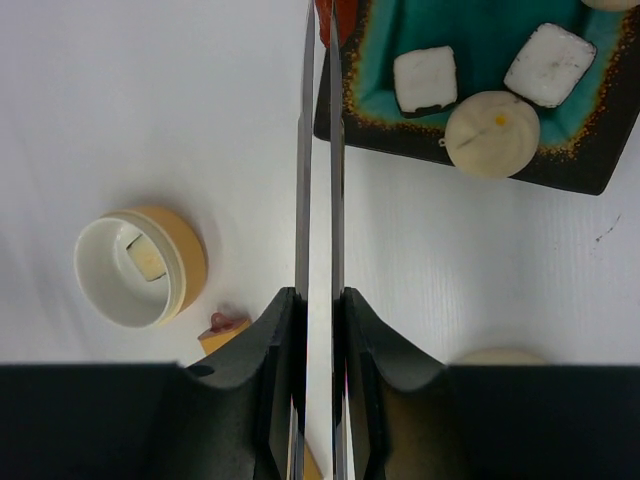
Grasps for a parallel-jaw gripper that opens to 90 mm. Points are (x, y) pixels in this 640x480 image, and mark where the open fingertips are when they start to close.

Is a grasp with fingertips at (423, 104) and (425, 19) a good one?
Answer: No

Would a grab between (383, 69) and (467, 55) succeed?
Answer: Yes

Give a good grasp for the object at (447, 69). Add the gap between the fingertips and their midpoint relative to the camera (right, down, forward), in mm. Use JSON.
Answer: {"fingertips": [[381, 95], [473, 75]], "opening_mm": 63, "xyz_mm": [71, -111, 273]}

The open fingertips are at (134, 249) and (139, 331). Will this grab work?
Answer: Yes

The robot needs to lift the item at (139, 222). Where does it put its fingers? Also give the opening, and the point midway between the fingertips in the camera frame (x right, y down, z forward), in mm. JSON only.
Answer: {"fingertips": [[149, 270], [176, 326]], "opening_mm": 62, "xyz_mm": [-158, 54, 384]}

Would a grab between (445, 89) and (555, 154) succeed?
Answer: No

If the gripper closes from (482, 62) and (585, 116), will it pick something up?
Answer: Yes

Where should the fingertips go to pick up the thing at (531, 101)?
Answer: [[468, 78], [532, 184]]

